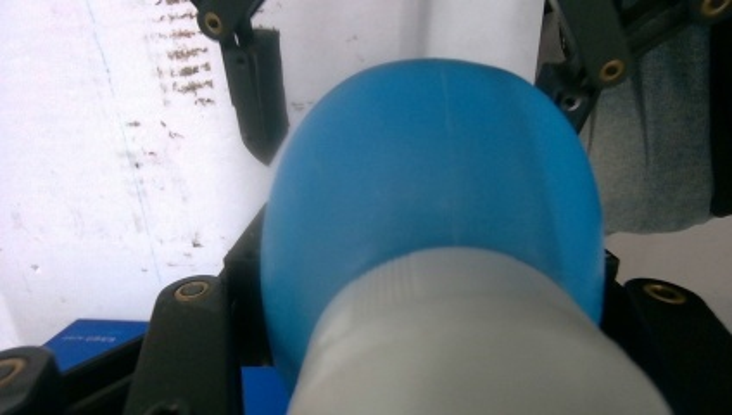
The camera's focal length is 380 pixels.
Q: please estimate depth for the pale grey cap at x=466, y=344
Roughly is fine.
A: 5 cm
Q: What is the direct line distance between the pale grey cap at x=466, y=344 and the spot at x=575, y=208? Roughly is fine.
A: 5 cm
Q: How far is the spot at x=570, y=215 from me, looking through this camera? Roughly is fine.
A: 8 cm
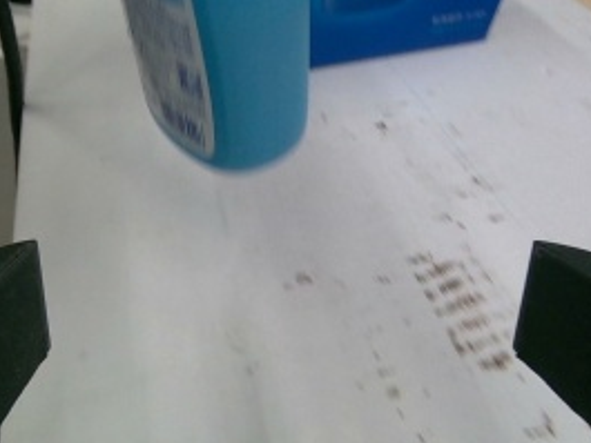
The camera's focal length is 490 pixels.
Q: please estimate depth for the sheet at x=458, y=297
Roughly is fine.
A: 27 cm
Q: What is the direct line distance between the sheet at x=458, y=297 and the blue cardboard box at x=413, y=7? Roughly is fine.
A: 23 cm
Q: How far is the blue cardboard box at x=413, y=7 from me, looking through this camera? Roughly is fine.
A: 38 cm
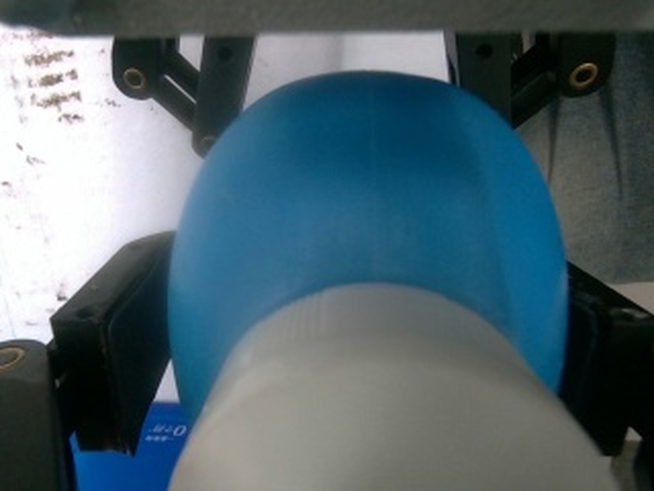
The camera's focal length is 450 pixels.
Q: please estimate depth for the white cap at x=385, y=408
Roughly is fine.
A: 4 cm
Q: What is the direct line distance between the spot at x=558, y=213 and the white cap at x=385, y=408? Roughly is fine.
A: 39 cm
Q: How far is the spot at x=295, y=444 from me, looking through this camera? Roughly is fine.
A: 4 cm
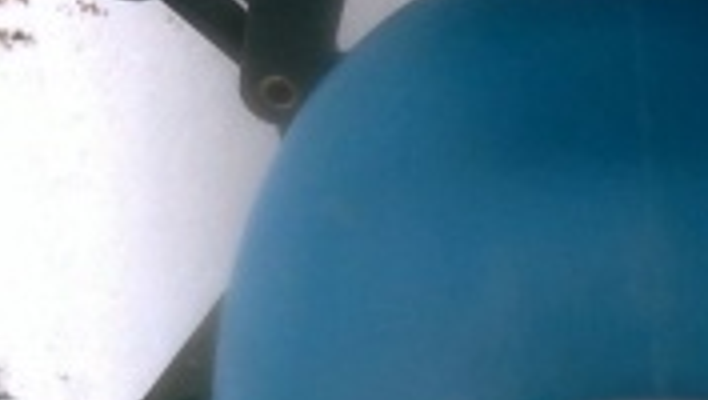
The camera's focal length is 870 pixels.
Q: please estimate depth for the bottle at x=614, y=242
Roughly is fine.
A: 7 cm
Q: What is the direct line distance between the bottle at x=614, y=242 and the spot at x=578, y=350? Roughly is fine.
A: 1 cm
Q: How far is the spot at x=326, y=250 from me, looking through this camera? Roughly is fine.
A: 8 cm
